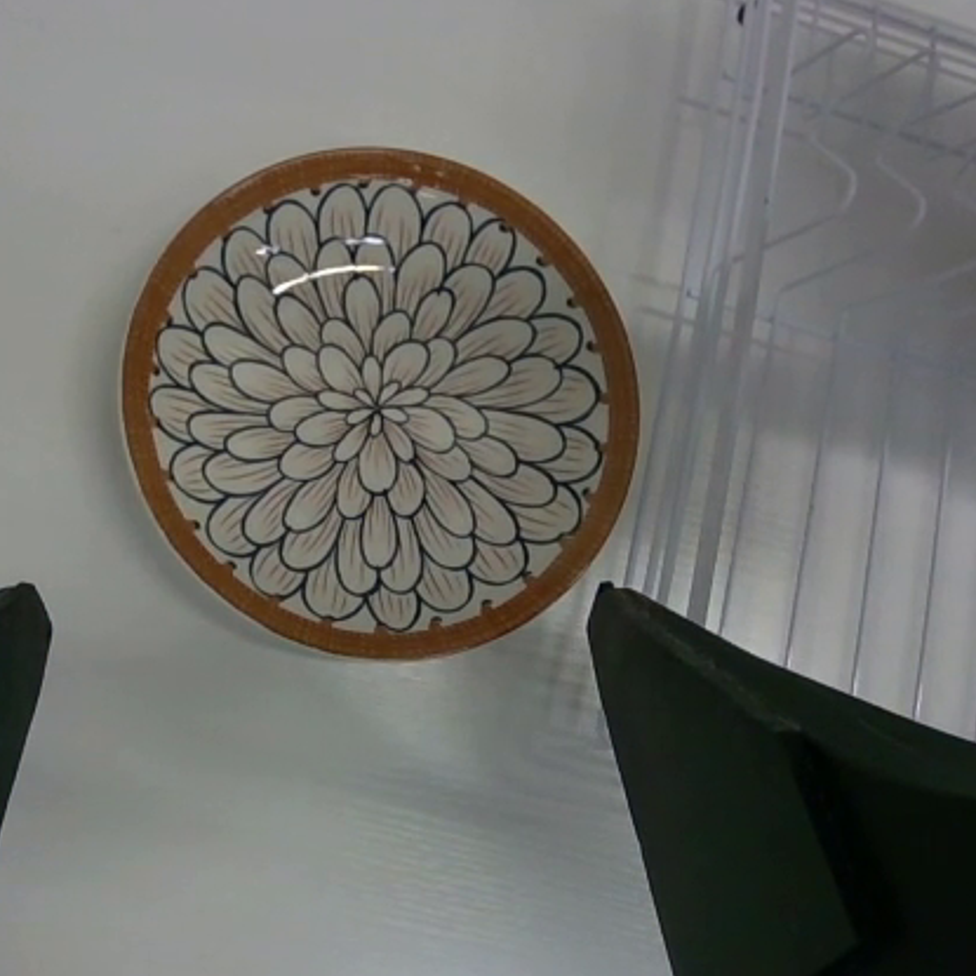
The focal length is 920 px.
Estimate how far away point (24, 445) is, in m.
0.369
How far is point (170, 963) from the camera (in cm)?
34.6
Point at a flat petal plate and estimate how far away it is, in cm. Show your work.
Pixel: (382, 403)
Opposite edges: (121, 404), (638, 404)
Size in the image = 638 − 121 = 517 px
Physical size ≈ 20.7 cm
Distance from the camera = focal length × physical size ÷ size in the image = 920 × 20.7 ÷ 517 = 36.8 cm
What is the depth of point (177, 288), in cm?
35.9
